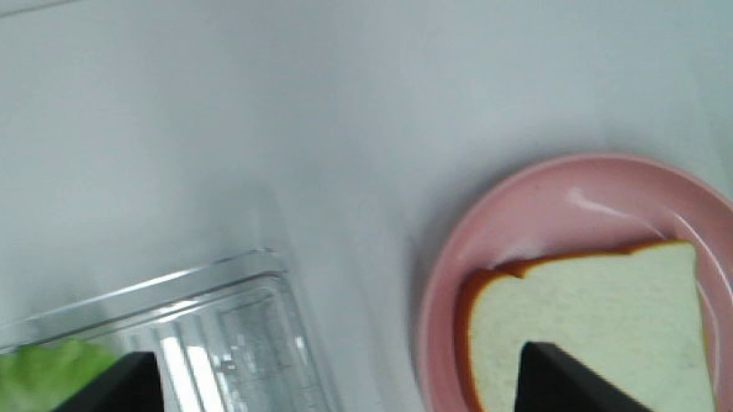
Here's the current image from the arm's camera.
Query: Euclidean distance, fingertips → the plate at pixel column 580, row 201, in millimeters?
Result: I'd put it at 260 mm.
